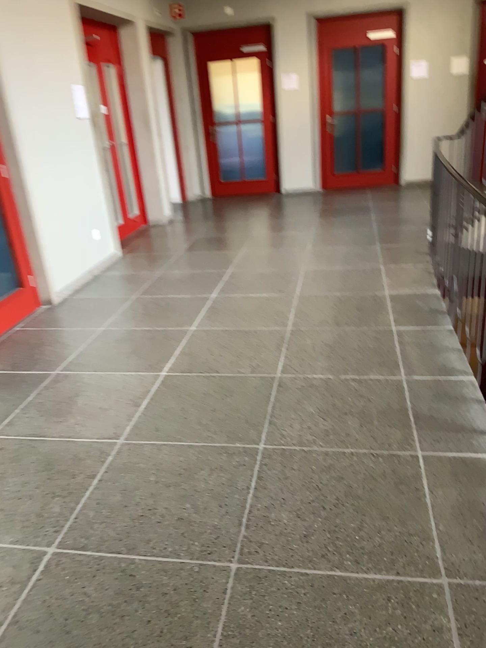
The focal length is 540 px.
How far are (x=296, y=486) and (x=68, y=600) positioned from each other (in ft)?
3.06

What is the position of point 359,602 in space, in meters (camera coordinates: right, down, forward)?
(0.36, 0.88, 1.69)

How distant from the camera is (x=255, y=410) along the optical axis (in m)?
2.77

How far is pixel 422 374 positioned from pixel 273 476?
3.74 ft

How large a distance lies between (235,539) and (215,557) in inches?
4.1

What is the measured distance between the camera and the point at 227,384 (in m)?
3.03

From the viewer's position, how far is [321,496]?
2141mm

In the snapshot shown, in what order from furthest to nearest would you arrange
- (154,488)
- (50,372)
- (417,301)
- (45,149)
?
1. (45,149)
2. (417,301)
3. (50,372)
4. (154,488)

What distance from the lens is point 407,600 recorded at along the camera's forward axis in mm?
1686

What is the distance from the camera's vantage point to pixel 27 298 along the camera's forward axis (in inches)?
172

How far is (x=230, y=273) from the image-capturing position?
490 centimetres

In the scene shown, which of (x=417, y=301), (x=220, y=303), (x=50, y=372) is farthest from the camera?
(x=220, y=303)

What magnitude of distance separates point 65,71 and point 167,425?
12.0 ft

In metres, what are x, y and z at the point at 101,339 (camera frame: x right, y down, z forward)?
(-0.99, 0.12, 3.76)

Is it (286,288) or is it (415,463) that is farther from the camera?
(286,288)

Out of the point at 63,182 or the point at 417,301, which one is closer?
the point at 417,301

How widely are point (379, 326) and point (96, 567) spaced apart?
2354mm

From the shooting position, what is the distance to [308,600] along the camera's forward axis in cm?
172

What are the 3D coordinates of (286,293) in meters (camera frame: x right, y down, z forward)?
(0.34, -0.23, 4.32)

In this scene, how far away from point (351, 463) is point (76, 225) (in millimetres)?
3658

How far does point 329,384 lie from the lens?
2.93 meters

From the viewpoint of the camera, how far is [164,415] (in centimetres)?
279

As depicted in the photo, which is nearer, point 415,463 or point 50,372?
point 415,463
